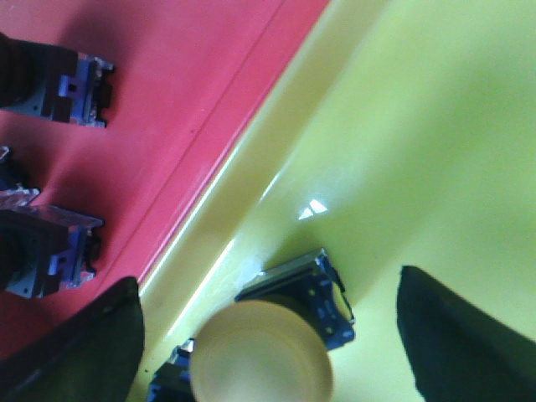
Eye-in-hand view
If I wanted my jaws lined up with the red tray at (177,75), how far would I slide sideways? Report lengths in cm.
4 centimeters left
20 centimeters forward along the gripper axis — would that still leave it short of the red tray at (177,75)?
no
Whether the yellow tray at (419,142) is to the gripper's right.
yes
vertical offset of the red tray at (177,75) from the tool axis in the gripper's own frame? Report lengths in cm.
6 centimeters up
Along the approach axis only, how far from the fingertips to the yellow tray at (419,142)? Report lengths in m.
0.06 meters
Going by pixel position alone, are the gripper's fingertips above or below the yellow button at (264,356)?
above
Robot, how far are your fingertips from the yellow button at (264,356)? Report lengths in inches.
1 inch
